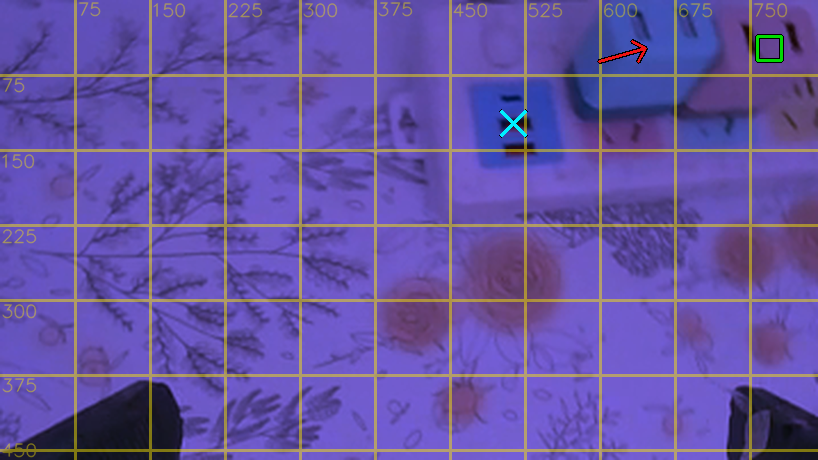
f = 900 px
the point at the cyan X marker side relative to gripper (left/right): right
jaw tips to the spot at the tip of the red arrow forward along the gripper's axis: 0.18 m
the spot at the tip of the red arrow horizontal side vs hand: right
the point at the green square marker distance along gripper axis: 0.19 m
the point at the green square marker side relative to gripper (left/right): right
